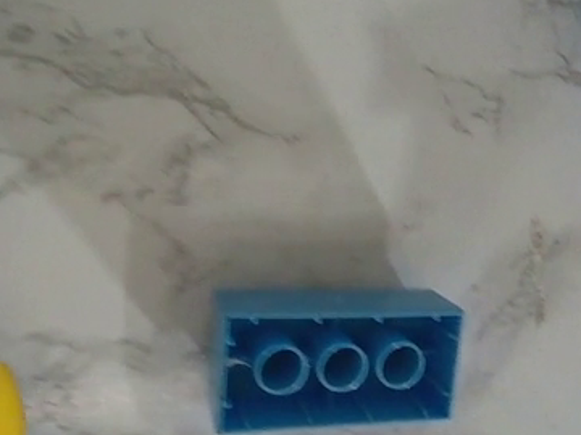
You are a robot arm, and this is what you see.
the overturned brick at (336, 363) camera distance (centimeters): 16.6
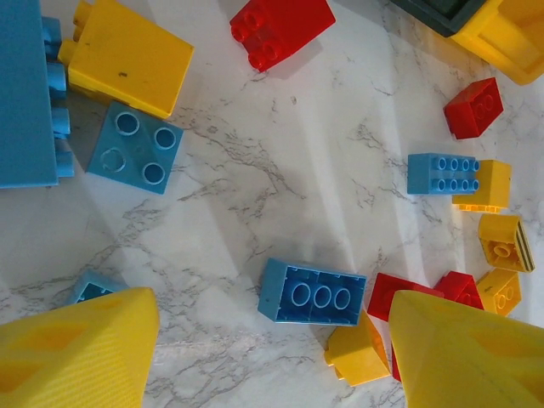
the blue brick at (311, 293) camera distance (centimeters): 19.2
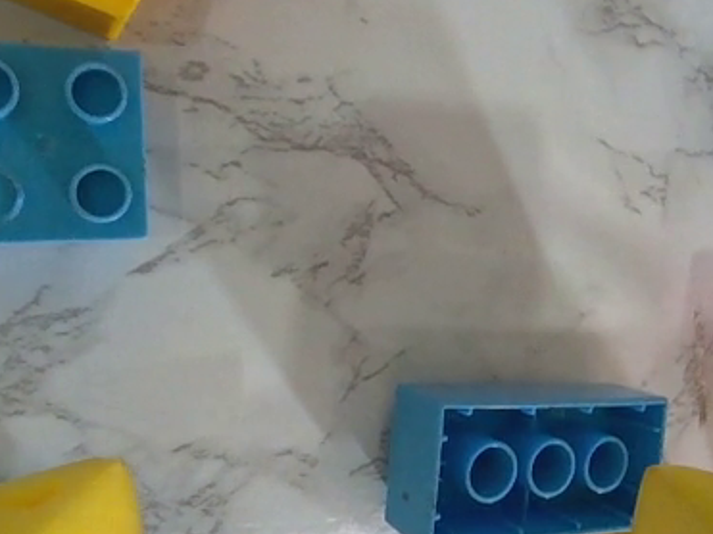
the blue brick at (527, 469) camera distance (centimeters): 16.1
